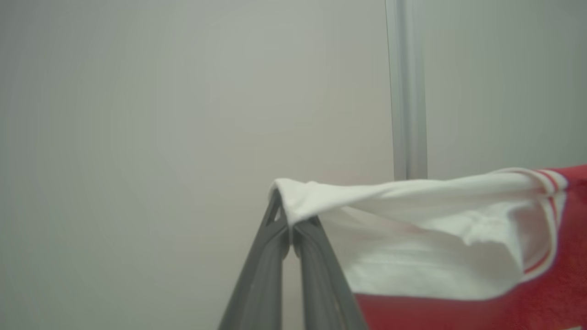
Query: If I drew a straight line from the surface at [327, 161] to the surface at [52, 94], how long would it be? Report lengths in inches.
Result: 13.2 inches.
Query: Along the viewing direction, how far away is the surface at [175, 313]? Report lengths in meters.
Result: 0.285 meters.
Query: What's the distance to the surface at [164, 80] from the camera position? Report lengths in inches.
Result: 10.5 inches.
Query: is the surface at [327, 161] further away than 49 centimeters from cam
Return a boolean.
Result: False
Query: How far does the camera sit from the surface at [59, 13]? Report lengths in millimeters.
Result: 238 millimeters.
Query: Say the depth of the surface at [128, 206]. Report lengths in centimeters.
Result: 26.2 centimeters.
